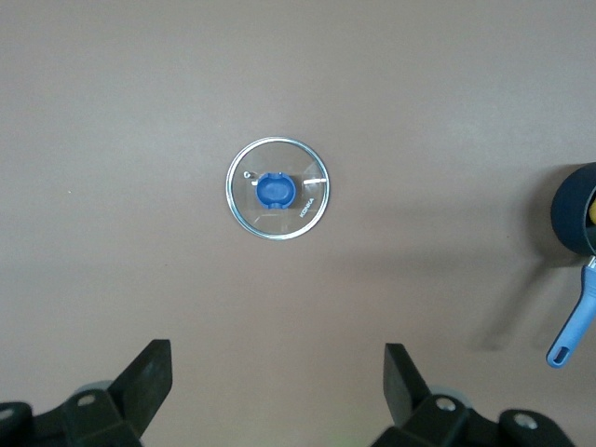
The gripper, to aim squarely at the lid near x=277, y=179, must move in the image up.
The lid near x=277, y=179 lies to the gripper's left.
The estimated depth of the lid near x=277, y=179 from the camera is 56.0 centimeters.
